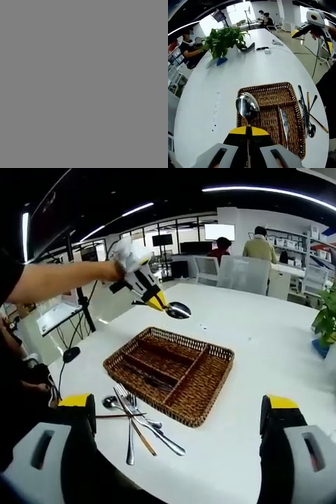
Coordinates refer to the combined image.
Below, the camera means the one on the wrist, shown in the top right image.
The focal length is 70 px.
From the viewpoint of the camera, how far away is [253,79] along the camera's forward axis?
1.435 feet

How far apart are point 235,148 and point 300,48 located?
9.097 ft

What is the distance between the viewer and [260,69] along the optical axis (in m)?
0.479

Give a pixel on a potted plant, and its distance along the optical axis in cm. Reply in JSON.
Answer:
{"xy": [226, 38], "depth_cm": 42.3}

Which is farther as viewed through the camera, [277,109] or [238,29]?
[238,29]

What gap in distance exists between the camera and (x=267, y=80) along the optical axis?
414 millimetres

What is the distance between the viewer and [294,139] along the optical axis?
20.0 cm

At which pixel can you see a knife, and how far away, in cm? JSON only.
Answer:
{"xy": [284, 121], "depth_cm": 25.7}

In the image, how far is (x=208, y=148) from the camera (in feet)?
0.728

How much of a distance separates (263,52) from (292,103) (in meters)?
0.490

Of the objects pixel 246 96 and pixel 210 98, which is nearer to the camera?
pixel 246 96

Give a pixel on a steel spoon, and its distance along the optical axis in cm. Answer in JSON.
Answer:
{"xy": [247, 105], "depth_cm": 13.3}

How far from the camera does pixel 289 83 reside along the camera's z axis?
31.0cm

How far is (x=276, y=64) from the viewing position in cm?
48.3

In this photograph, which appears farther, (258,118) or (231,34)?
(231,34)

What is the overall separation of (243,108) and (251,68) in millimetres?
397

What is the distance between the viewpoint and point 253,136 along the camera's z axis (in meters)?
0.071

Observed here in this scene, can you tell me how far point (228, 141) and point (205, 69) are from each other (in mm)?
814

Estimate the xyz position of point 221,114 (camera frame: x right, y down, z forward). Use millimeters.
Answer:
(-160, 159, 337)

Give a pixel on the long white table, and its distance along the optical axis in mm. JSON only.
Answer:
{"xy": [238, 73], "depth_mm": 496}

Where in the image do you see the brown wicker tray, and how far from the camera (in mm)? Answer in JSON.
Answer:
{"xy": [273, 89], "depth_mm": 355}

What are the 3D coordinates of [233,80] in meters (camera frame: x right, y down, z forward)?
(-0.120, -0.022, 0.465)
